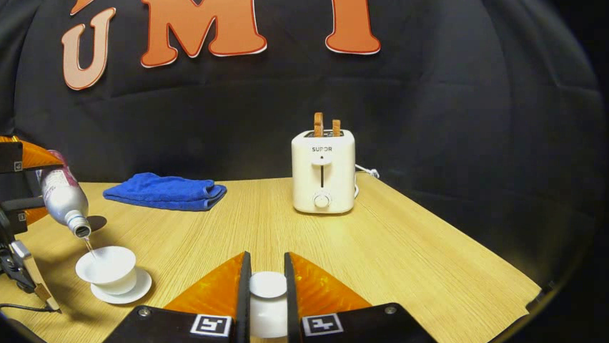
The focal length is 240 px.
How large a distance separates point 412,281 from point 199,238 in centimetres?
33.7

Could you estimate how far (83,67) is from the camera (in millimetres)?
397

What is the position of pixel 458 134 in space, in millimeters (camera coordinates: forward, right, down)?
(550, 461, -108)

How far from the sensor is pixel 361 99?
575 mm

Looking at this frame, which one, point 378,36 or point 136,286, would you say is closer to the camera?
point 136,286

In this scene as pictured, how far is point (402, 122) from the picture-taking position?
1.995 ft

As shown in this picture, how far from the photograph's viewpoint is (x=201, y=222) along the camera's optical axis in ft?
1.339

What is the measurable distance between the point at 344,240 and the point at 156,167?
597 millimetres

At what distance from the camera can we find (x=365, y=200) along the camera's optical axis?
48.4 centimetres

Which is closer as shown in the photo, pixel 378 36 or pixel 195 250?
pixel 195 250

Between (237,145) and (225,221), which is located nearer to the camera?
(225,221)

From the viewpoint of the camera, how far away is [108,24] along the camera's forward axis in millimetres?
355

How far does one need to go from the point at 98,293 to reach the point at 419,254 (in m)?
0.407

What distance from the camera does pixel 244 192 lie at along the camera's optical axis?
569 millimetres

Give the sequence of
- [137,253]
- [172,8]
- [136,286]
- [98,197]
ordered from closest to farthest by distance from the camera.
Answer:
[136,286], [137,253], [172,8], [98,197]

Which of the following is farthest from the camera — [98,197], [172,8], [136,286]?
[98,197]

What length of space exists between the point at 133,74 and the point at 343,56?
59.7cm

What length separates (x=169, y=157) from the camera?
0.594 metres

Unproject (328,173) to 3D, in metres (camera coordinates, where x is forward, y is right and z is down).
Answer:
(0.403, 0.043, 0.005)

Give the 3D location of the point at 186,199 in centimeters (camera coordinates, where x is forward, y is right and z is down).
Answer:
(45.6, -25.8, 7.5)

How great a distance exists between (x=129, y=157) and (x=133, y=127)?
0.119m

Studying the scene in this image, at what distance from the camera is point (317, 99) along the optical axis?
570 mm

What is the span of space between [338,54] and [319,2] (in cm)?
17.3
